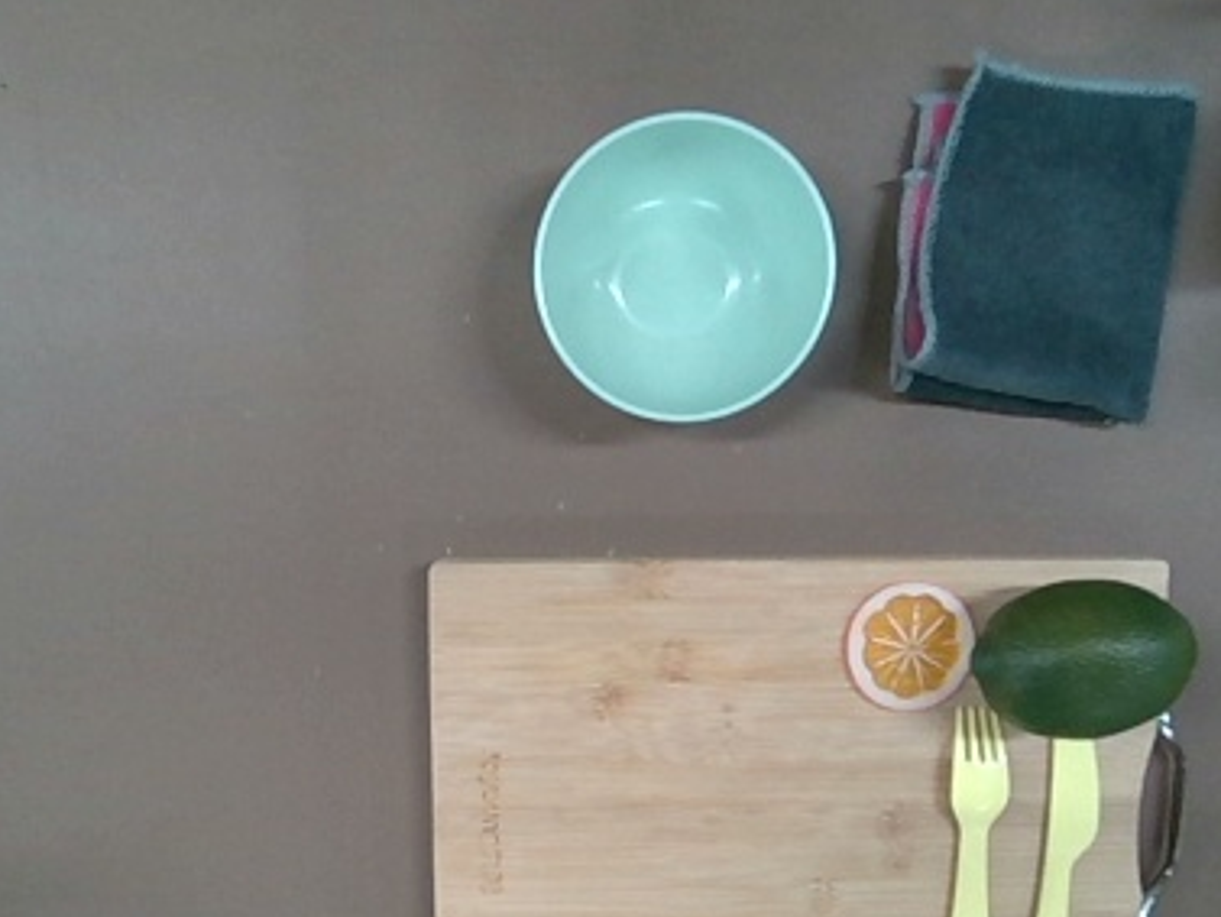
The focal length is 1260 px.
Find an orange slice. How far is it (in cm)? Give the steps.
Pixel: (908, 636)
Edges: (910, 584), (910, 708)
Apparent size = 708 - 584 = 124 px
Physical size ≈ 5.5 cm
Distance = focal length * physical size / apparent size = 1260 * 5.5 / 124 = 55.9 cm
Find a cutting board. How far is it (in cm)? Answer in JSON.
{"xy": [697, 847], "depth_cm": 57.9}
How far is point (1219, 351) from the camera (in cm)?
55.0
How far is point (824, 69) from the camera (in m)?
0.535
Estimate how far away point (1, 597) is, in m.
0.582
